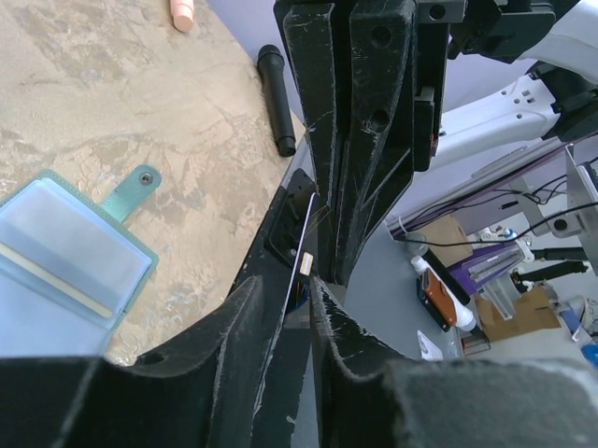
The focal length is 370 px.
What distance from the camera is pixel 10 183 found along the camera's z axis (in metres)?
0.237

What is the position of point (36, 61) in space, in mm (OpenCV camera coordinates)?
(-220, -136, 295)

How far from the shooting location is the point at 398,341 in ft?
1.915

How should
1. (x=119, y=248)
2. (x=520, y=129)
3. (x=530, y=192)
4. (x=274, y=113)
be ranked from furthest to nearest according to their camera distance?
(x=530, y=192) > (x=274, y=113) > (x=520, y=129) > (x=119, y=248)

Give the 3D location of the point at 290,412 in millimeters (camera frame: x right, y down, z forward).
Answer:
(-14, 168, 328)

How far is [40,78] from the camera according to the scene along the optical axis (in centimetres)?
29.1

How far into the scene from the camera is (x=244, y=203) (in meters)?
0.435

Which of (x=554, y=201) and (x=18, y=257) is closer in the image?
(x=18, y=257)

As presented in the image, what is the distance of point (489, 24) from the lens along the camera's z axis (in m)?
0.217

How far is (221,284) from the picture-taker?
13.64 inches

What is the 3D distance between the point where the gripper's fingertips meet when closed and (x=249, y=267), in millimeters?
244

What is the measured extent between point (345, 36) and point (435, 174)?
0.656 metres

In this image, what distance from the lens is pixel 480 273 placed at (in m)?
0.918

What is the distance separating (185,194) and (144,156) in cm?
5.2

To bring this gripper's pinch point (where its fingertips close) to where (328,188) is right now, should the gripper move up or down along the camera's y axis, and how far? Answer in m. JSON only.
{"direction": "up", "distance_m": 0.043}

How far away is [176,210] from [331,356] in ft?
0.978

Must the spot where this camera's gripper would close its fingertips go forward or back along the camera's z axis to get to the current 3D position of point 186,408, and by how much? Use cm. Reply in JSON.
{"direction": "back", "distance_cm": 10.0}

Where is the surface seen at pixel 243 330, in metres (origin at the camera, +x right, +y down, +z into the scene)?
(-0.016, 0.027, 0.094)

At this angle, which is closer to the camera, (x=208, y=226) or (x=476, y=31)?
(x=476, y=31)

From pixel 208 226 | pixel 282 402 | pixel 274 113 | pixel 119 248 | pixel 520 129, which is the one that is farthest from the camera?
pixel 274 113

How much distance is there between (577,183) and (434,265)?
0.310m

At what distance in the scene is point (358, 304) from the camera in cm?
53.2

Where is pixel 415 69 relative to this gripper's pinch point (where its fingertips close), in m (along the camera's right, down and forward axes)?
(0.056, -0.093, 0.010)

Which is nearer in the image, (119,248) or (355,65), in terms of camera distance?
(355,65)

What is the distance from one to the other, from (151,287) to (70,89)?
7.31 inches

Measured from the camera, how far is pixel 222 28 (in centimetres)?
61.8

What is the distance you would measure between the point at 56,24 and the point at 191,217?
212mm
